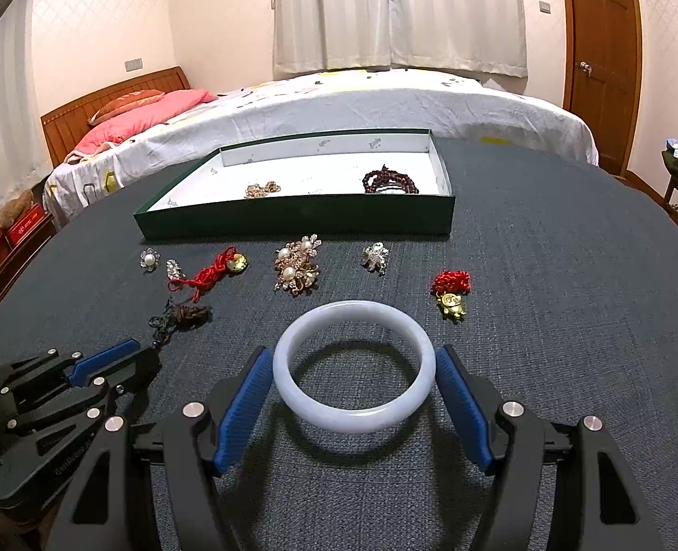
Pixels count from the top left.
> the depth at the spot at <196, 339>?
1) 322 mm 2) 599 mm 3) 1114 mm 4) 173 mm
4) 173 mm
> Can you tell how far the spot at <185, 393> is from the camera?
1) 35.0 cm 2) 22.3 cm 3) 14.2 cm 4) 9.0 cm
3) 14.2 cm
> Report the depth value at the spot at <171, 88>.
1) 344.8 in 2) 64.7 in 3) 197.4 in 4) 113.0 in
2) 64.7 in
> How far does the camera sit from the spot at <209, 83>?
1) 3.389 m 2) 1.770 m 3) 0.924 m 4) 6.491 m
2) 1.770 m
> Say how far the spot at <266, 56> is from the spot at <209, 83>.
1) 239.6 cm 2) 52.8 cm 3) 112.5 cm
2) 52.8 cm
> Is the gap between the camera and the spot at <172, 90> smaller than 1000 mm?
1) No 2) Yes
1) No
